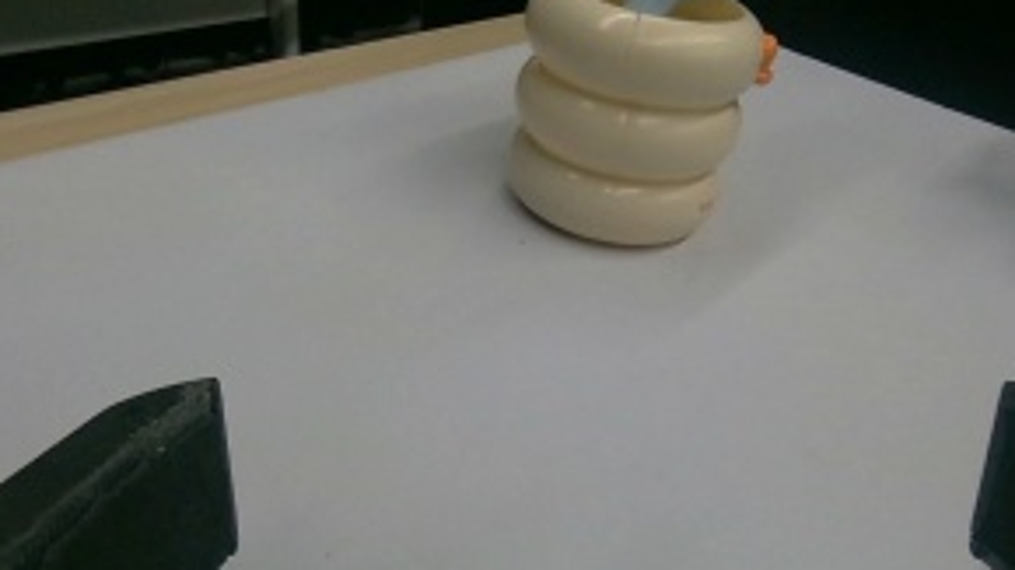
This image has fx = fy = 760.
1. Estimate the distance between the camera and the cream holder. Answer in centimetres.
29.6 centimetres or so.
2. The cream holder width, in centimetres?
About 9.6 centimetres, judging by the image.
